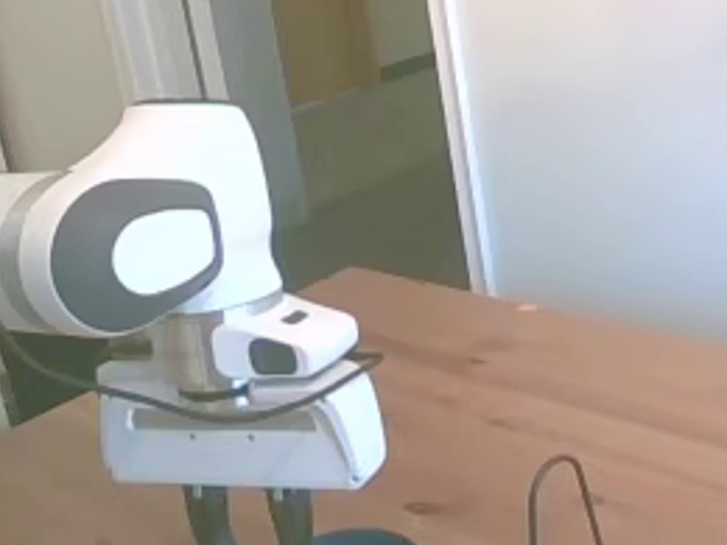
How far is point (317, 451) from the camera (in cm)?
68.8
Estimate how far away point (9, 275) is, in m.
0.60
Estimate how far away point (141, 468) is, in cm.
73.6
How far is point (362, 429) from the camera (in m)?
0.68
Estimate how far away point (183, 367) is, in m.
0.68
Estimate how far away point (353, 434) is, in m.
0.68
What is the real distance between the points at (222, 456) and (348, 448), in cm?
9.6
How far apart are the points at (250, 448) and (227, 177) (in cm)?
17.8
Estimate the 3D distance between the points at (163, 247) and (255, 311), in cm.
9.3
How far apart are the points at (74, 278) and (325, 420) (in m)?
0.18
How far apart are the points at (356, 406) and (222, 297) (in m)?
0.11
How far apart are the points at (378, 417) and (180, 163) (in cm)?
20.6
